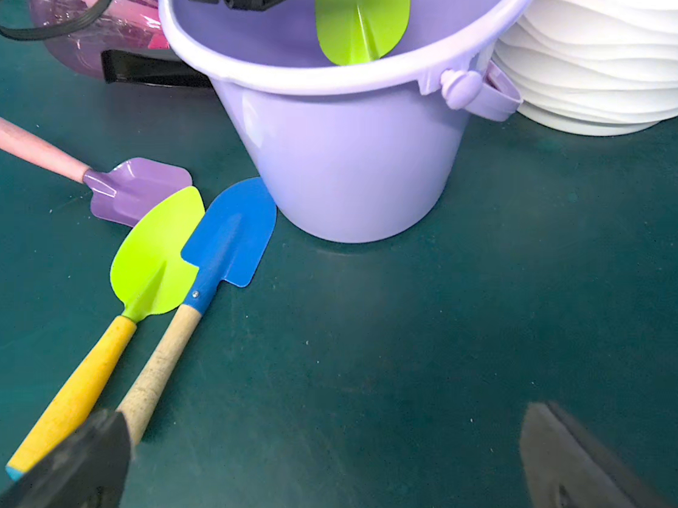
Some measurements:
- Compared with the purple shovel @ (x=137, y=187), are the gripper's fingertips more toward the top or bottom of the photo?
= bottom
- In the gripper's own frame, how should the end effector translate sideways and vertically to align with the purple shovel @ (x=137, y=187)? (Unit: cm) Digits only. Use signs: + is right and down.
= -16.9, 6.6
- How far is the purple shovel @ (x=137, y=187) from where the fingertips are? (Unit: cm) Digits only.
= 34.8
